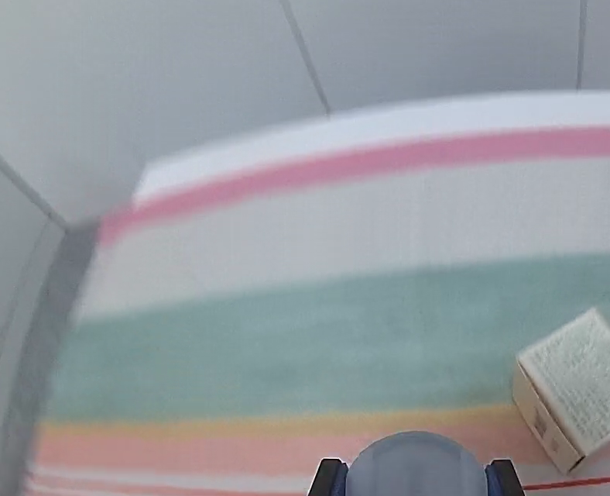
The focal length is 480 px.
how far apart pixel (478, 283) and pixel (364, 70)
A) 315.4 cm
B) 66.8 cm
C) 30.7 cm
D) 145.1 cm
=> B
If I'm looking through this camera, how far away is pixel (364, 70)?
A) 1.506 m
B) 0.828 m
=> B
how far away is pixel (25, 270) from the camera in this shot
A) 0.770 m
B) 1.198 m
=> B
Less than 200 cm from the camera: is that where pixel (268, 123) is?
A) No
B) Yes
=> B
